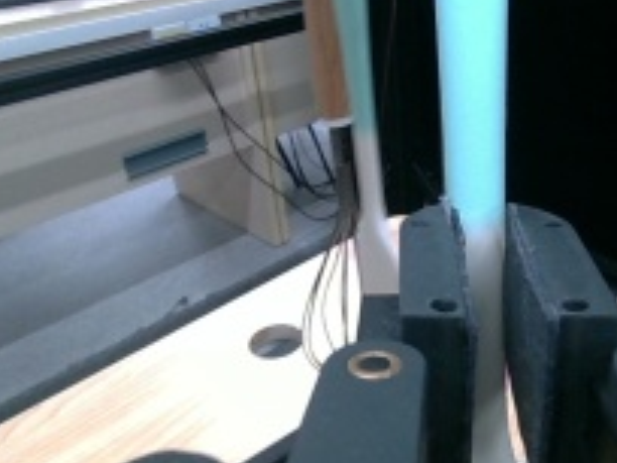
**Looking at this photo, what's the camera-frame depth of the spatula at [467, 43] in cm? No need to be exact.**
9 centimeters

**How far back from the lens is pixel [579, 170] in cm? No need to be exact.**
139 centimeters

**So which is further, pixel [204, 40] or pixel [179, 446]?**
pixel [204, 40]

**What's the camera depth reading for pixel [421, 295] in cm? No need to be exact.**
8 centimeters

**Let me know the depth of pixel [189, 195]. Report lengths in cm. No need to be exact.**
223 centimeters

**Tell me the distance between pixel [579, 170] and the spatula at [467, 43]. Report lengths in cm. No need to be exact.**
143 centimeters

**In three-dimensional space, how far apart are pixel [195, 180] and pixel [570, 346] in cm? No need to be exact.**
211 centimeters

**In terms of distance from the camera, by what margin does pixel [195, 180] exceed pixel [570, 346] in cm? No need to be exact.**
207 centimeters

